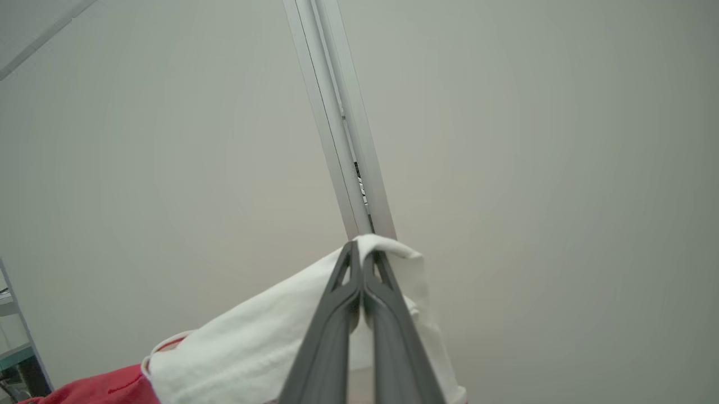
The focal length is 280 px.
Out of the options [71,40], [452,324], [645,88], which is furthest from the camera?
[71,40]

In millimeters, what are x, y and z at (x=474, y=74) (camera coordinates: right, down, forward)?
(150, -162, 351)

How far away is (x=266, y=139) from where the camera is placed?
0.445 meters

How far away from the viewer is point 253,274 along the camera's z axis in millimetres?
484

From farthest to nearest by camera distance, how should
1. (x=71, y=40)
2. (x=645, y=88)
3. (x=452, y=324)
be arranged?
(x=71, y=40) → (x=452, y=324) → (x=645, y=88)

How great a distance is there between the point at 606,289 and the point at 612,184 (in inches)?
5.17

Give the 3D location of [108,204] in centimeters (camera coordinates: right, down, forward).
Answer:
(-50.8, 0.8, 54.9)

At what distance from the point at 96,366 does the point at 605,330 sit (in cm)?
99.5

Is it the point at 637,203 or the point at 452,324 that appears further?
the point at 452,324

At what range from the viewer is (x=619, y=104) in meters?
0.304

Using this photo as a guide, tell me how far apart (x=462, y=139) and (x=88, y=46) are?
0.721m

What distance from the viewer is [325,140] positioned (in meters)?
0.422

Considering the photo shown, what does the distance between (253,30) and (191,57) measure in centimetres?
12.7

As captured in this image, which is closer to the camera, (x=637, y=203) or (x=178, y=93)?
(x=637, y=203)

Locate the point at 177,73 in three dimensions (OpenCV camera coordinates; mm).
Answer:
(-314, -221, 473)

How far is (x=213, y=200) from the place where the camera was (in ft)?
1.593

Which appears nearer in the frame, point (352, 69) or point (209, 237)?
point (352, 69)

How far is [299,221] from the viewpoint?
1.481 ft

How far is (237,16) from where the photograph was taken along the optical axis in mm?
430

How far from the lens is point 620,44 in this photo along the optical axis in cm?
29.7

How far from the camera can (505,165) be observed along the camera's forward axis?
1.158 ft

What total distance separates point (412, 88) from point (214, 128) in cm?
33.0

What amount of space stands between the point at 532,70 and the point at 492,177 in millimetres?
136
